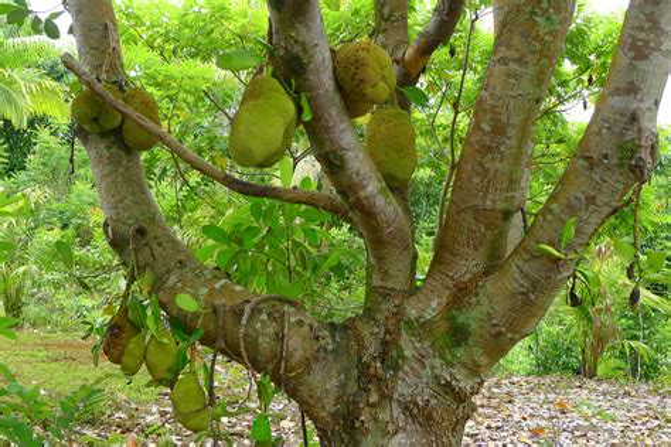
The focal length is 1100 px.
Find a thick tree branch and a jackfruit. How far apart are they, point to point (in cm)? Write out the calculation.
Thick tree branch: pixel (204, 164), depth: about 420.9 cm
Jackfruit: pixel (262, 125), depth: about 408.3 cm
Gap in the image plane: about 26.9 cm
Depth gap = 420.9 - 408.3 = 12.6 cm
Straight-line distance = sqrt(gap in the image plane^2 + depth gap^2) = sqrt(26.9^2 + 12.6^2) = 29.7 cm
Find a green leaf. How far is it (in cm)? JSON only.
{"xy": [238, 60], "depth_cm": 415.8}
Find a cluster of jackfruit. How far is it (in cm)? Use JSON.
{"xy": [157, 367], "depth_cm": 450.9}
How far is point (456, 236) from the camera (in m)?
4.62
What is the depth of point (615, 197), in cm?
434.4
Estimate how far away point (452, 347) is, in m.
4.52
